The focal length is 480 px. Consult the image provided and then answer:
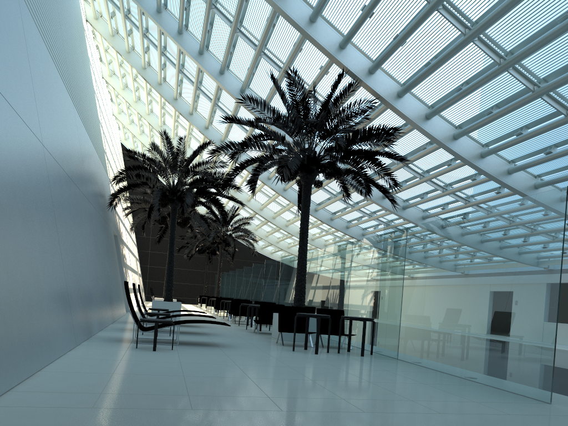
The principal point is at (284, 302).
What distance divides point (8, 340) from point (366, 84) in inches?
428

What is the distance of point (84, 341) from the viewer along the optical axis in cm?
868

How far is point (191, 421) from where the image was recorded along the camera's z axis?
386 cm

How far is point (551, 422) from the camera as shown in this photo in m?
4.83

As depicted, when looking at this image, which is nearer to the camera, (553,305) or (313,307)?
(553,305)

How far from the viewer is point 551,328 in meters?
5.92

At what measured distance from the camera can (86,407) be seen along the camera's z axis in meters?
4.04

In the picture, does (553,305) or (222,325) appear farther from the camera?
(222,325)

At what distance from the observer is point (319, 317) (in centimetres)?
953

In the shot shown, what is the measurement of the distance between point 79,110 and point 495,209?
463 inches

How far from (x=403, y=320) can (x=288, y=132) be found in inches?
226

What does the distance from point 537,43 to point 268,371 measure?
7928 mm

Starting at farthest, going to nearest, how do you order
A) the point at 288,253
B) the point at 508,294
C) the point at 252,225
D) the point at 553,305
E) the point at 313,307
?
the point at 288,253
the point at 252,225
the point at 313,307
the point at 508,294
the point at 553,305

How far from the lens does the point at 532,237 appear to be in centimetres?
633

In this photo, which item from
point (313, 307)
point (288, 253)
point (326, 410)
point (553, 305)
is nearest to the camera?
point (326, 410)

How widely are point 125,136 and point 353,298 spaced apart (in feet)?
109

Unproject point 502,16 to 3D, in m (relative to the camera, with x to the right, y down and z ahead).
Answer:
(4.02, -5.27, 8.91)

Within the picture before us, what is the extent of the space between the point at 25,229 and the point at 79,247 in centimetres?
411

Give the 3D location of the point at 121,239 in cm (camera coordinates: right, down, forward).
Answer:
(-758, -296, 2253)

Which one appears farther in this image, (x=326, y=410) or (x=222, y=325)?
(x=222, y=325)

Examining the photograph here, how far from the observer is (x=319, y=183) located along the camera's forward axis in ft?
43.1

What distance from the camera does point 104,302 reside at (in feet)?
40.9

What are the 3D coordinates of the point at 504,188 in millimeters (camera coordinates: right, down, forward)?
(6939, -3592, 15220)
